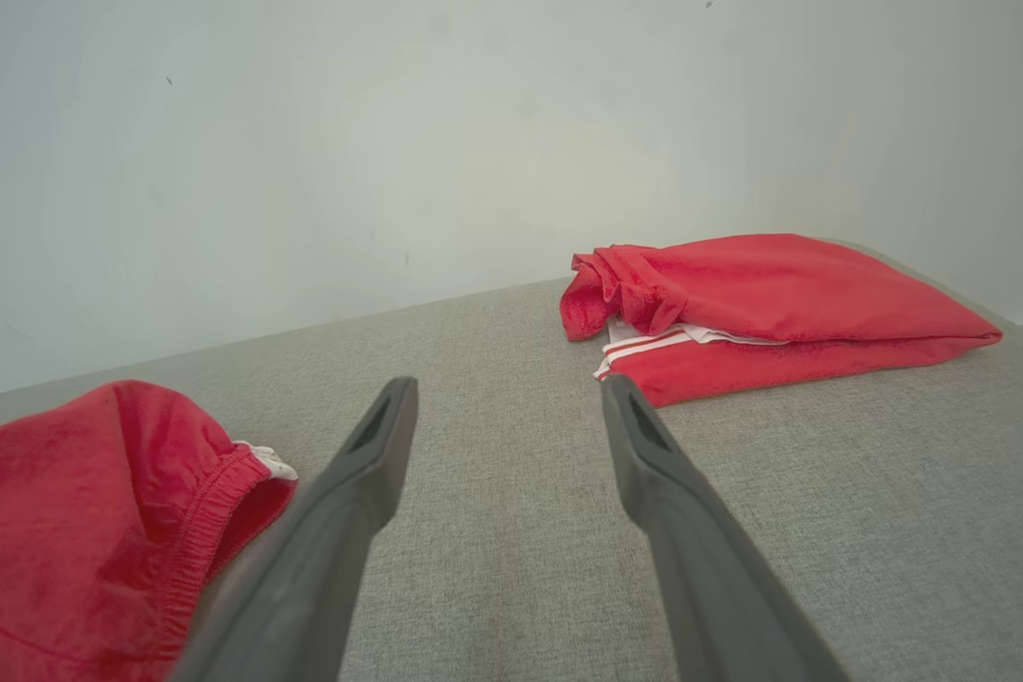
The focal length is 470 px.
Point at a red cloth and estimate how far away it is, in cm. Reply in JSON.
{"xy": [780, 287], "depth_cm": 27.0}
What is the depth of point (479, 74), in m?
0.460
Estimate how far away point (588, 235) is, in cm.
54.5
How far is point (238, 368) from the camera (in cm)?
35.4
